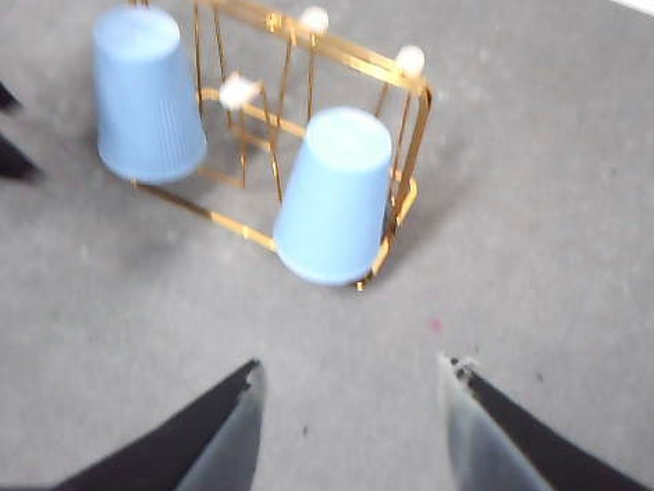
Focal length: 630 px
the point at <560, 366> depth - 48.2 cm
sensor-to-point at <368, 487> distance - 42.5 cm
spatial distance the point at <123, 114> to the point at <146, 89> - 2.9 cm
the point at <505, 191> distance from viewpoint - 57.3 cm
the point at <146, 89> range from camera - 43.6 cm
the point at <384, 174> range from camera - 40.4 cm
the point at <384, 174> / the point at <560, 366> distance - 21.7 cm
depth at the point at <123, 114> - 45.0 cm
